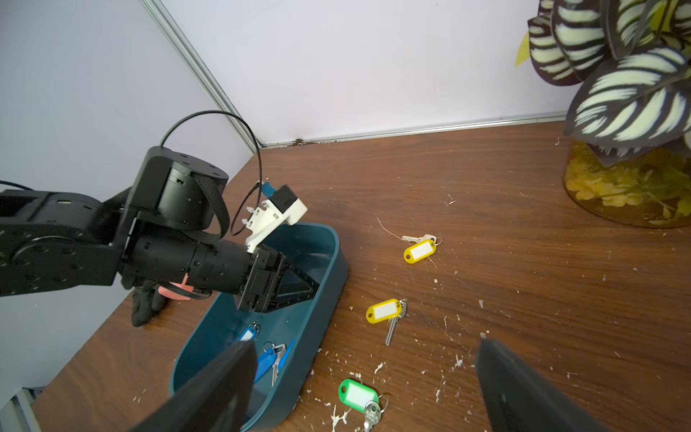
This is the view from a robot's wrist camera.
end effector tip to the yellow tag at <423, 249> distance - 0.279 m
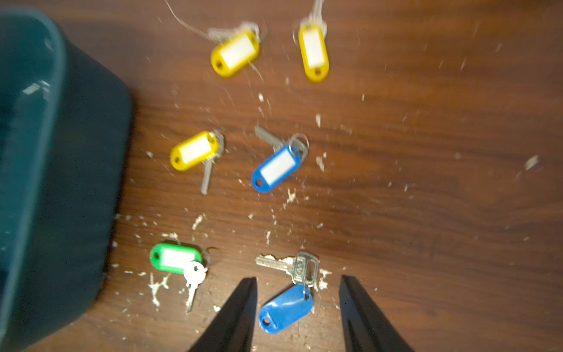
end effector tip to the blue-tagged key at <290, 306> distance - 0.076 m
